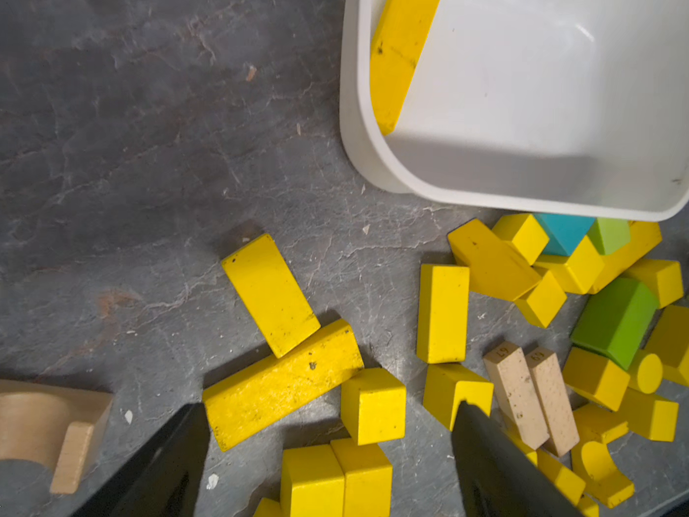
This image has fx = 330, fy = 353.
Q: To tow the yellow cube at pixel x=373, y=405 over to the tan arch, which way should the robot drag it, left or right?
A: left
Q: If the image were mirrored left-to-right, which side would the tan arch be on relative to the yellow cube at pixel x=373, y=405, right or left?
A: right
